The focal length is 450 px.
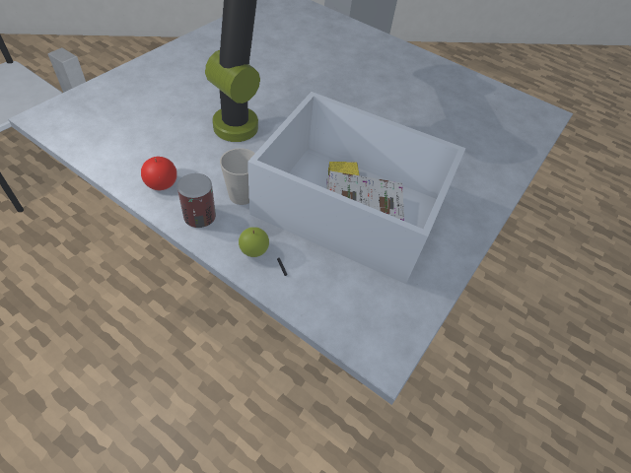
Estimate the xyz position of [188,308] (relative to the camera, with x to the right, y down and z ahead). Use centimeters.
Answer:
(-54.5, 31.2, 193.6)

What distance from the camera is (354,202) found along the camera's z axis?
900 millimetres

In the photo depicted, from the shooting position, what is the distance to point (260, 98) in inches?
53.88

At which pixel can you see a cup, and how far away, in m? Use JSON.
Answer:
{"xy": [235, 181], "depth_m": 1.020}

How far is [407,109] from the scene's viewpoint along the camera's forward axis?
1398mm

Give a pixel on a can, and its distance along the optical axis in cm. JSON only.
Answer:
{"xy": [196, 200], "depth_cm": 96.3}

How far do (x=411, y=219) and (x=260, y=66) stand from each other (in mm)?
755

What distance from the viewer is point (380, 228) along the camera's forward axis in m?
0.91

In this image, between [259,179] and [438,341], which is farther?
[438,341]

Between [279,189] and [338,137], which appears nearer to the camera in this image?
[279,189]

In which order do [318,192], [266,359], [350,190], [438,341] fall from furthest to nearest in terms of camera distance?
1. [438,341]
2. [266,359]
3. [350,190]
4. [318,192]

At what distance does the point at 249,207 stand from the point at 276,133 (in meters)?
0.18

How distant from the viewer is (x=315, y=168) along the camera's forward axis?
3.919ft

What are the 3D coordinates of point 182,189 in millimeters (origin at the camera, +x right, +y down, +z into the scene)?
(-283, -100, 961)

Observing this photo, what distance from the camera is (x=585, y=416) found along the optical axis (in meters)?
1.80

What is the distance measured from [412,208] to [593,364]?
1.40 meters

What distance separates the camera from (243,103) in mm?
1177

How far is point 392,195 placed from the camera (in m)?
1.09

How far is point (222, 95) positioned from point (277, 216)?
1.219ft
